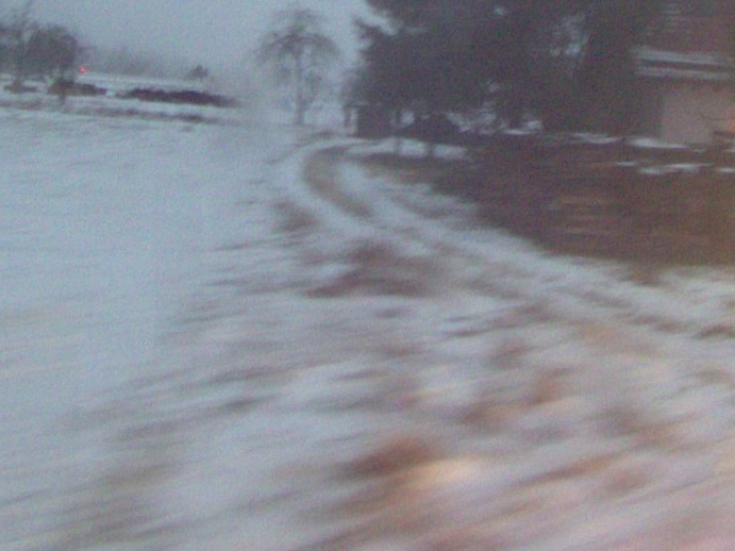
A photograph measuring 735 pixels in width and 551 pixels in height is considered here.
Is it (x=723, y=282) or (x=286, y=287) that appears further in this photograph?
(x=723, y=282)

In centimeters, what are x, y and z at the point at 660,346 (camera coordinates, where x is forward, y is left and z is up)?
(1035, -278, -64)

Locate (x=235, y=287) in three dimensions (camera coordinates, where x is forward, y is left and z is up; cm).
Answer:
(1115, 140, -12)

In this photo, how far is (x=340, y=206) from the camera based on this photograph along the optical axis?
19975 mm

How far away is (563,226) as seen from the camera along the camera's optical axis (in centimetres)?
1790

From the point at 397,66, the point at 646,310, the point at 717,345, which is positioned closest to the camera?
the point at 717,345

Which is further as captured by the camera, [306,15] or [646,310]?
[306,15]

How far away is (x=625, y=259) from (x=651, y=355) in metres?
7.11

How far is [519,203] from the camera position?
20.0 metres

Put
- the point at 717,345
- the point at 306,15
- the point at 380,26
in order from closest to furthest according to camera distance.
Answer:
the point at 717,345 < the point at 380,26 < the point at 306,15

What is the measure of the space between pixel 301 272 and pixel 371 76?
2803 centimetres

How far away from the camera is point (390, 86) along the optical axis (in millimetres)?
37682

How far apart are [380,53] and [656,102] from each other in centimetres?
1013

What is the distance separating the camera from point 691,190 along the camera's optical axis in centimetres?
1768

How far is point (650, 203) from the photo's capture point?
17679 mm

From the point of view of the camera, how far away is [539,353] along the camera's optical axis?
9497 mm

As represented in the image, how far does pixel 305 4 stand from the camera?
6068 centimetres

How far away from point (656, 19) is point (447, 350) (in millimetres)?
32456

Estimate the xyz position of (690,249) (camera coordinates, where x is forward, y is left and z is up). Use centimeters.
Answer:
(1792, -536, 44)

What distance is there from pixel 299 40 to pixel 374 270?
168 ft

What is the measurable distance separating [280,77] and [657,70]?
92.9 feet

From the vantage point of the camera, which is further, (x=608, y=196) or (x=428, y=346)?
(x=608, y=196)

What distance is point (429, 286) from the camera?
1163 cm
